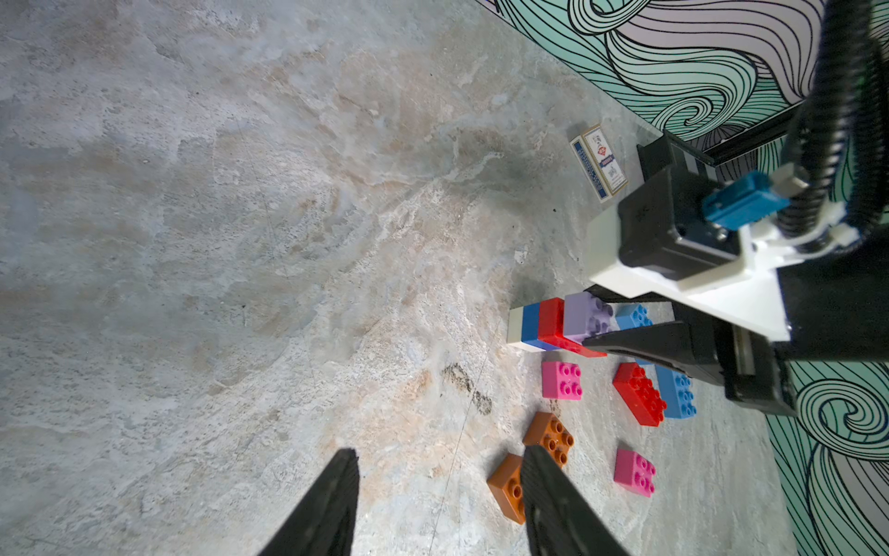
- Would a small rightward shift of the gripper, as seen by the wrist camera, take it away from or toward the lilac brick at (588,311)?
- toward
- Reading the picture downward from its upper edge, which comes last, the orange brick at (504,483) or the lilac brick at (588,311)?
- the orange brick
